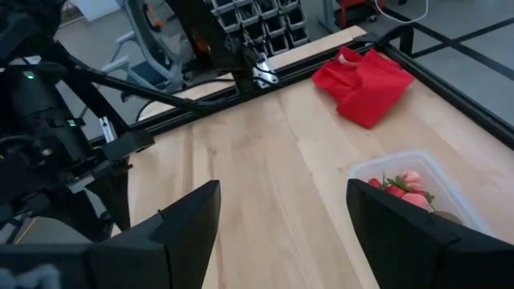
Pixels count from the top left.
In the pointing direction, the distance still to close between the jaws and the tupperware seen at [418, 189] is 23.5 centimetres.
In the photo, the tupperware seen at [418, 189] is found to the right of the gripper.
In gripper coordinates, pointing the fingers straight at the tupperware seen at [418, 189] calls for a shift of 22.3 centimetres to the right and 13.5 centimetres down.
